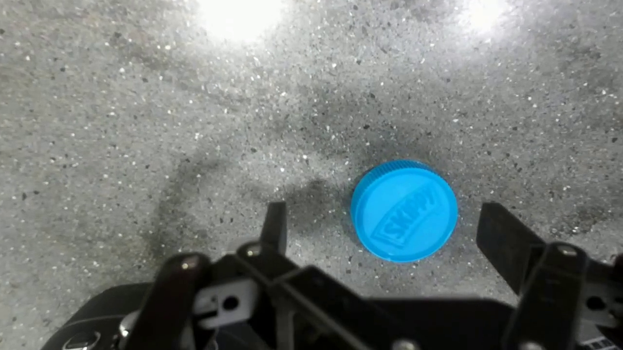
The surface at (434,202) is 2.2 cm above the floor.
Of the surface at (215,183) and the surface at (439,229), the surface at (215,183) is lower.
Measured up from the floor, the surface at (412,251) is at 2.3 cm.
